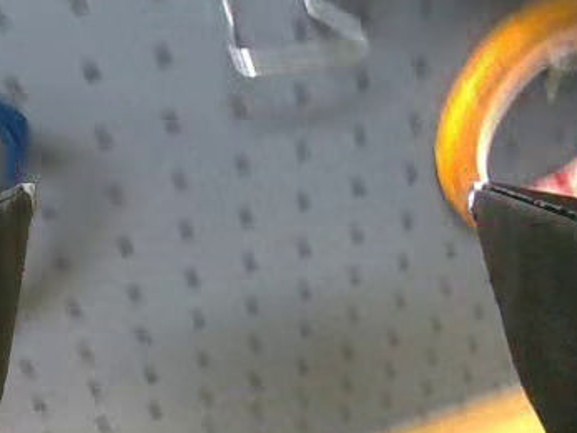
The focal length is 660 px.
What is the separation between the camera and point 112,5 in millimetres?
192

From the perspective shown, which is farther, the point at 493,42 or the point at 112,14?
the point at 493,42

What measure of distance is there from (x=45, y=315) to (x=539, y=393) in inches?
7.66

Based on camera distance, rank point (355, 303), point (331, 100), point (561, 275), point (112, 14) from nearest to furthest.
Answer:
point (561, 275) → point (112, 14) → point (331, 100) → point (355, 303)

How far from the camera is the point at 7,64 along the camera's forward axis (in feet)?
0.613

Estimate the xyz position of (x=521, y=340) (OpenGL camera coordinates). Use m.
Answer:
(0.032, -0.017, -0.099)

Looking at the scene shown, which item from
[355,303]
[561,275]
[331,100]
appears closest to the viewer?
[561,275]

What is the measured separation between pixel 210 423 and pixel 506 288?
23.3 cm

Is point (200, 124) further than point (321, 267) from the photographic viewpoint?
No

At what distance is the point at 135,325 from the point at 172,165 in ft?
0.237

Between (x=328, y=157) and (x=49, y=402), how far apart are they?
15.1cm

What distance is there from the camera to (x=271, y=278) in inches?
10.87

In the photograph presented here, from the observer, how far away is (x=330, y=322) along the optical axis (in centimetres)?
30.3

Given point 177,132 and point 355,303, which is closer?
point 177,132

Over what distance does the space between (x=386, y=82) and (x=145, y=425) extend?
18.0cm

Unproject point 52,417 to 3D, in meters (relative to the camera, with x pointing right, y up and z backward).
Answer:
(-0.099, -0.084, -0.272)

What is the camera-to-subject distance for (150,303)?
259 mm

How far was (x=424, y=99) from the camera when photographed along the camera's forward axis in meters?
0.251

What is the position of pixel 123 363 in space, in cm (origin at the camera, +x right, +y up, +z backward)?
(-6.8, -6.1, -27.0)

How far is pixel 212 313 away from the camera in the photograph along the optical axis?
0.274 m

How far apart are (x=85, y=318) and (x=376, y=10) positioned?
15.7cm

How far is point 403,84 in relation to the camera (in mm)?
244

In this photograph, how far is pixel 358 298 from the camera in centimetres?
30.1
